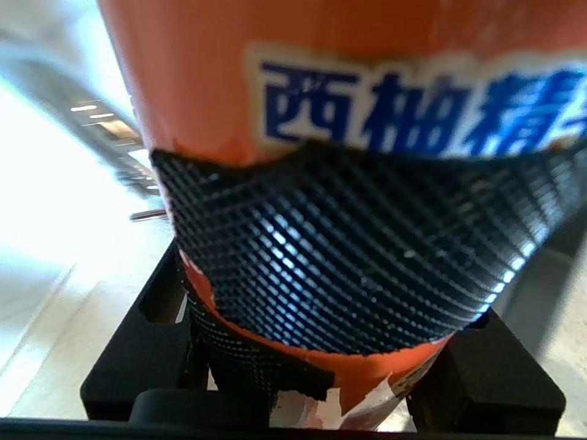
Where along the depth axis is the point at (92, 357), counting from the camera?

Close to 19.2 inches.

Where along the depth axis is the point at (455, 392), counting from the camera?

Close to 3.0 inches.

Where along the depth axis is the point at (104, 316), counting from the camera?

Close to 20.1 inches.

Where along the depth axis is the point at (461, 387), counting from the camera?

Close to 3.0 inches.

Where along the depth axis is the point at (43, 179), counting from the camera?

Close to 16.4 inches.

